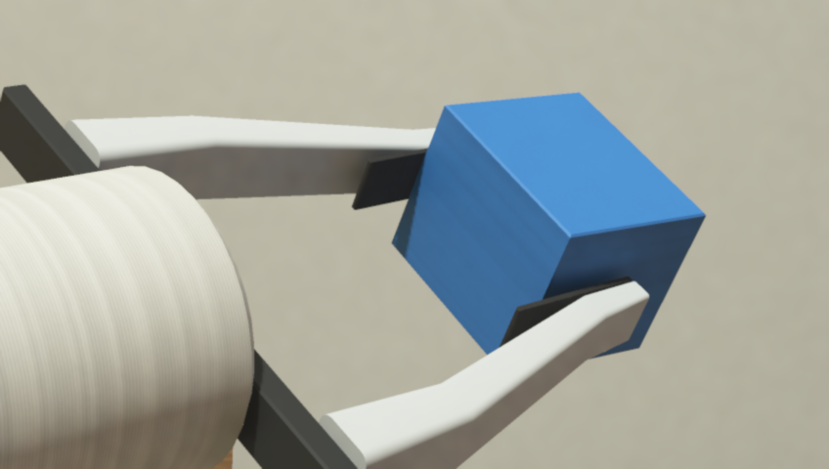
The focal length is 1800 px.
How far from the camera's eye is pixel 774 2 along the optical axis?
11.603 feet

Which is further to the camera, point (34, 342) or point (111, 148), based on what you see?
point (111, 148)

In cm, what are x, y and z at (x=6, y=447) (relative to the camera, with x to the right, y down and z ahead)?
(-6.4, 3.3, 28.4)

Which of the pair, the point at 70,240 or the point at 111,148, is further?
the point at 111,148

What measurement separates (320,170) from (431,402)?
82mm

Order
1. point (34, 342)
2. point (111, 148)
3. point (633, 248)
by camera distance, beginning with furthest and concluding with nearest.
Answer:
point (633, 248)
point (111, 148)
point (34, 342)

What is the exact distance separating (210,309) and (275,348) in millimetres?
3060

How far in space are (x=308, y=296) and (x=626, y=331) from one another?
2.982m

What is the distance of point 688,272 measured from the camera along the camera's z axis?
358.0 cm

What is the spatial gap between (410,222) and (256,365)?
93 millimetres

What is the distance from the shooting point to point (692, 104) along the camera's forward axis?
3.521m

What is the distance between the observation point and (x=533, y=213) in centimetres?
37.5

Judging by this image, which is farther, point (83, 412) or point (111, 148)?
point (111, 148)

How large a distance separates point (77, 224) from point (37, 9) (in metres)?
2.909

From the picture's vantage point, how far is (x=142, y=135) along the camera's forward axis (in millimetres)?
366

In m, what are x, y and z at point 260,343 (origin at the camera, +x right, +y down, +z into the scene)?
(-0.285, 0.202, 3.344)

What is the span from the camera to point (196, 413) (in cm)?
31.0

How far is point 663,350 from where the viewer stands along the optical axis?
3.593m

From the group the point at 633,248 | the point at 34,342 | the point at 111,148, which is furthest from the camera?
the point at 633,248

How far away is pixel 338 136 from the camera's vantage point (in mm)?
393

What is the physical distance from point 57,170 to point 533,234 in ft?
0.322

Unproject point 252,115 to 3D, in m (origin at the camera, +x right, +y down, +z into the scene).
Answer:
(-0.293, -0.215, 3.267)

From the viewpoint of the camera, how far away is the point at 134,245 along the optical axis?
0.305 metres
